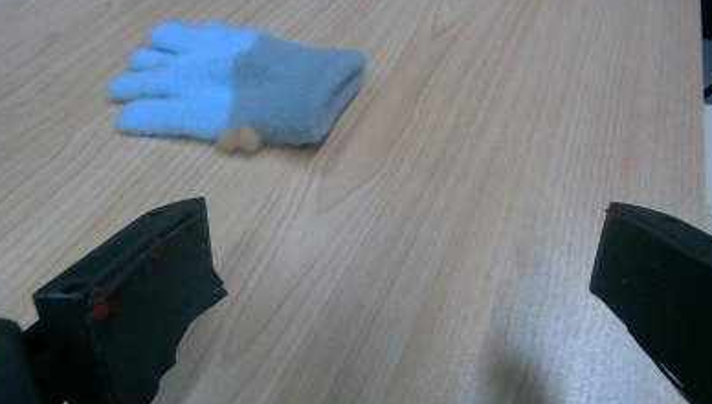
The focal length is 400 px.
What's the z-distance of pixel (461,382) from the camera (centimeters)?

11.2

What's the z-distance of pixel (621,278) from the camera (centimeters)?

8.1

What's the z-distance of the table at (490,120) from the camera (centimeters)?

17.6

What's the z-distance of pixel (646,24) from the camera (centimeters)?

21.3

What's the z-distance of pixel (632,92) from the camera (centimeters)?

18.0

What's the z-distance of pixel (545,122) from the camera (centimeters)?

17.2

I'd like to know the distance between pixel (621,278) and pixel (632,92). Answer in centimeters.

14.0

